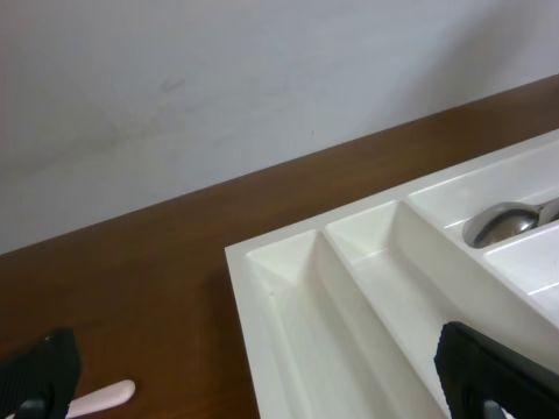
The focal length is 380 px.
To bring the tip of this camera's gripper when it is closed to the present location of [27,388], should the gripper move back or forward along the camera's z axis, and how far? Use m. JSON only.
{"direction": "back", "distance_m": 0.023}

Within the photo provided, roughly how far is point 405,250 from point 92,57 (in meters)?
0.47

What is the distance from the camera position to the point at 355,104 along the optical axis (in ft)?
1.97

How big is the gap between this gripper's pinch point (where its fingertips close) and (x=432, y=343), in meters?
0.23

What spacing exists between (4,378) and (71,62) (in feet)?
1.79

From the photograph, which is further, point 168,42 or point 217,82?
point 217,82

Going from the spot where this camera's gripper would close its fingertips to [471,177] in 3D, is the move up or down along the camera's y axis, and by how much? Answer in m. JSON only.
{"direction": "up", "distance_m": 0.065}

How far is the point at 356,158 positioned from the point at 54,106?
1.452ft

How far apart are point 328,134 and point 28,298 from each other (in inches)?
19.20

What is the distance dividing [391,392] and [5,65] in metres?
0.59

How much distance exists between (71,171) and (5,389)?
57.2cm

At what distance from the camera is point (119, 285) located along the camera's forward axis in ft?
1.45

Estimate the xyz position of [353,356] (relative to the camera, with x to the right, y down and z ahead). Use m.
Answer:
(0.057, 0.114, 0.294)

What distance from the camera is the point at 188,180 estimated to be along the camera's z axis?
603 millimetres

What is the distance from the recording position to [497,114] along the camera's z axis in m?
0.57

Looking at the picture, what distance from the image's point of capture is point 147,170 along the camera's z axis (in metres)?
0.58

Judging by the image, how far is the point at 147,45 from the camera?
51.0cm

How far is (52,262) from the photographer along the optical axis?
53.2 centimetres

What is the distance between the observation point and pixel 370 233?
1.221 feet

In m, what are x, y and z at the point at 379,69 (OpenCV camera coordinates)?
(0.151, -0.214, 0.583)

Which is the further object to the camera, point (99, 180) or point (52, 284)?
point (99, 180)

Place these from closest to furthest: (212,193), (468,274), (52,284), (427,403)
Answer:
(427,403) < (468,274) < (52,284) < (212,193)

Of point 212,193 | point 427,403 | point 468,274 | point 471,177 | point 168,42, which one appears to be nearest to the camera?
point 427,403

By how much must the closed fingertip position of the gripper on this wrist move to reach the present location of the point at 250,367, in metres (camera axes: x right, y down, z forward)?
(-0.013, 0.065, 0.142)

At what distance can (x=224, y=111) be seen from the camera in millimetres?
567

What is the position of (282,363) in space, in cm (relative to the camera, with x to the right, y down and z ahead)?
(0.2, 10.9, 26.6)

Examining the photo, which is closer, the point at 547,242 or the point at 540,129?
the point at 547,242
